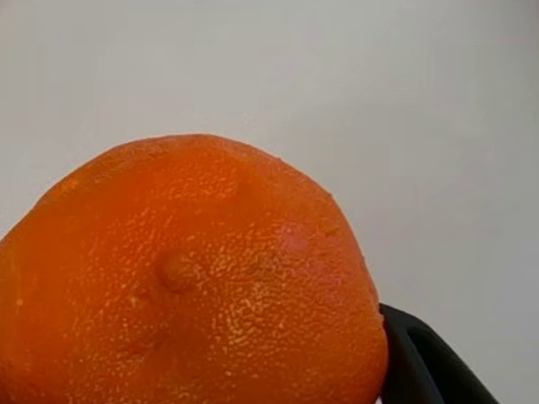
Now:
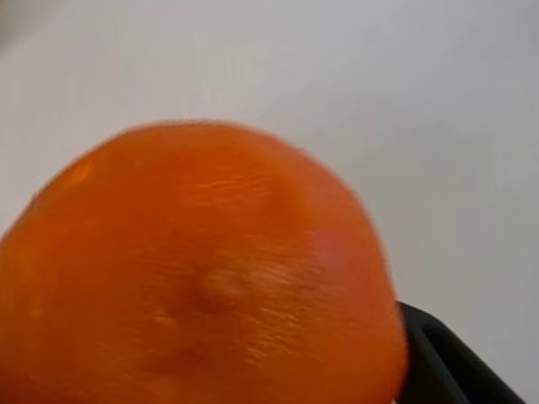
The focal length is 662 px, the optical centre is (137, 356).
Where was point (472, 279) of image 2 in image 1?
[376, 203]
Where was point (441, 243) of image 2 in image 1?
[345, 175]
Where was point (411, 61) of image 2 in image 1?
[304, 27]
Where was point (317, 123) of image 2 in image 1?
[228, 82]
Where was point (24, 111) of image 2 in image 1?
out of view
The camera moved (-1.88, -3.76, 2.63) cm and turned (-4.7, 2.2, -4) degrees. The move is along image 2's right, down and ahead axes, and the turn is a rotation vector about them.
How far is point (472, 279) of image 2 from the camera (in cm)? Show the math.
Match in image 1: (376, 203)
Lens distortion: small
With the camera's turn undone = (376, 203) rotated by (4.7, -2.2, 4) degrees = (364, 164)
Shift in y = 164 − 279 = -115 px
Pixels from centre = 164 − 356 = -192 px
Depth = (focal length × move down − pixels from centre × move ahead) ÷ shift = (662 × (-3.76) − (-192) × 2.63) ÷ (-115) = (-2489.12 − (-504.96)) ÷ (-115) = -1984.16 ÷ (-115) = 17.3 cm
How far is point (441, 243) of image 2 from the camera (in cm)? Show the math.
Match in image 1: (345, 175)
Lens distortion: small
With the camera's turn undone = (345, 175) rotated by (4.7, -2.2, 4) degrees = (336, 132)
Shift in y = 132 − 243 = -111 px
Pixels from centre = 132 − 356 = -224 px
Depth = (focal length × move down − pixels from centre × move ahead) ÷ shift = (662 × (-3.76) − (-224) × 2.63) ÷ (-111) = (-2489.12 − (-589.12)) ÷ (-111) = -1900 ÷ (-111) = 17.1 cm
